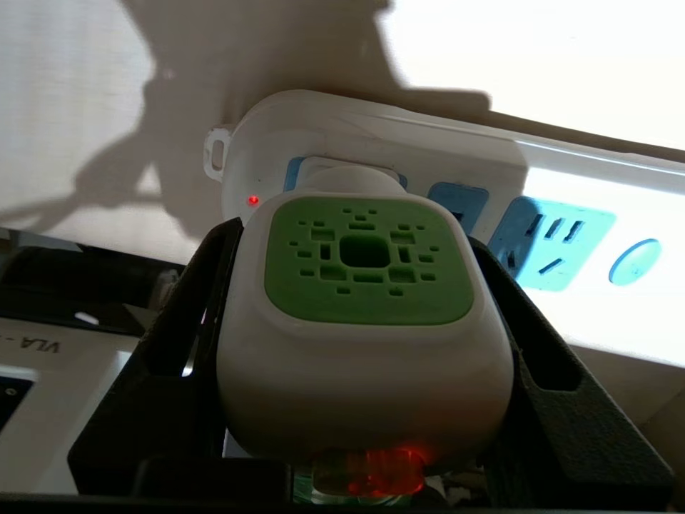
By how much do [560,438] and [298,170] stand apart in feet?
0.319

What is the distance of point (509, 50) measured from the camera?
163mm

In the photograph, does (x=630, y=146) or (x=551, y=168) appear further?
(x=630, y=146)

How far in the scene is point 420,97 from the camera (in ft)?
0.565

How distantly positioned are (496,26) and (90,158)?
6.44 inches

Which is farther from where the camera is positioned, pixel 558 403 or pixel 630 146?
pixel 630 146

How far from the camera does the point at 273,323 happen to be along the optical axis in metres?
0.073

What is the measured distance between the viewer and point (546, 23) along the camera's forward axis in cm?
15.9

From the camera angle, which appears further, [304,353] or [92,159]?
[92,159]

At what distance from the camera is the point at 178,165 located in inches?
7.39

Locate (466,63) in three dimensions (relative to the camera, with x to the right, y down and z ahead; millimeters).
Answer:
(43, -68, 166)

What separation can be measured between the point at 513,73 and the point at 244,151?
101 mm

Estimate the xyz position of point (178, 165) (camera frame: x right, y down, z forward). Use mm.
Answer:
(-69, -38, 188)

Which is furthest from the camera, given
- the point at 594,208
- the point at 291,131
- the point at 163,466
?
the point at 594,208

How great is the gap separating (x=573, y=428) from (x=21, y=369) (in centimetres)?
40.0

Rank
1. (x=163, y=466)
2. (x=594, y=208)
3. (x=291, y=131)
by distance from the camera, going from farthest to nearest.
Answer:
(x=594, y=208), (x=291, y=131), (x=163, y=466)

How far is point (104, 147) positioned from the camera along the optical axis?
0.182 meters

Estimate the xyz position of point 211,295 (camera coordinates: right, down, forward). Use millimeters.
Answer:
(-27, 8, 94)

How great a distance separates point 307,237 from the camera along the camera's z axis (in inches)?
3.45

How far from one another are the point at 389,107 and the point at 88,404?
317mm

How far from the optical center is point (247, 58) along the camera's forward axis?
162mm

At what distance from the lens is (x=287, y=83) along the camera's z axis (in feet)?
0.549
